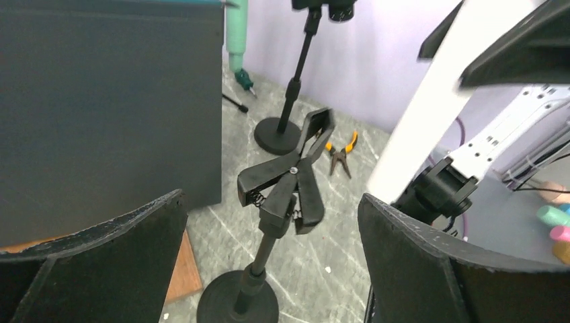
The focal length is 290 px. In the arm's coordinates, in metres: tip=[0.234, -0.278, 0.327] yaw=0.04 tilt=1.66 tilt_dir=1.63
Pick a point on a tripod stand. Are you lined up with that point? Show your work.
Tripod stand: pixel (238, 299)
Where the gripper would land if lowered vertically: (270, 203)
Error right in the image ≈ 0.002 m
Error up in the image ≈ 0.029 m, after correcting for the viewing angle (in raw pixels, the point is below the landing spot)
Image right, in the arm's axes = (cos(yaw), sin(yaw)) = (cos(0.04), sin(0.04)) = (0.999, 0.040)
Image up, in the arm's axes = (-sin(yaw), cos(yaw)) = (-0.040, 0.999)
Move = error right × image right + error up × image up = 0.002 × (0.999, 0.040) + 0.029 × (-0.040, 0.999) = (0.001, 0.029) m
New position = tip + move = (0.234, -0.278) + (0.001, 0.029) = (0.235, -0.249) m
Length of the move = √(0.001² + 0.029²) = 0.029 m
Lined up (within 0.02 m)? 0.029 ≥ 0.02, so no
